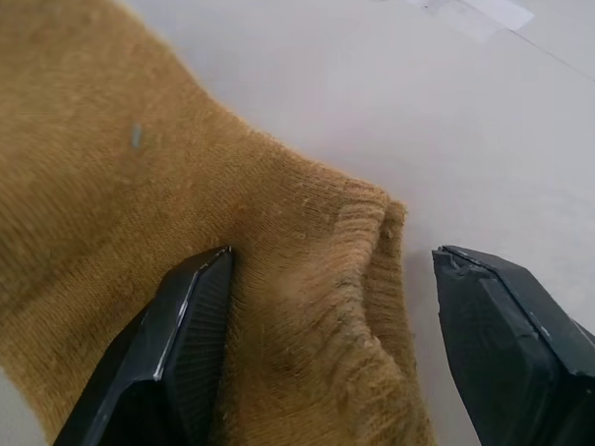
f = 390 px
Question: Not the pixel distance, the real one: how far is point <327, 174> from point <80, 85>? Give it in millimeters.
Answer: 63 mm

Question: Say the depth of point <300, 172>. Give it in millimeters.
Answer: 100 mm

Question: If you stretched a string from point <251, 216> straight to point <127, 175>, how long would it be? Give it in millimeters.
Answer: 31 mm

Question: Range to point <80, 85>? Give it in millimeters.
Answer: 92 mm

Question: In this picture, how far from the camera is point <251, 216>? Give it in millimeters.
Answer: 99 mm

Question: What's the distance from my viewpoint to point <327, 174>? Give it in millimeters.
Answer: 99 mm

Question: Tell me if point <465, 412> is nearer to the camera than 30 mm. Return a boolean.
Answer: false

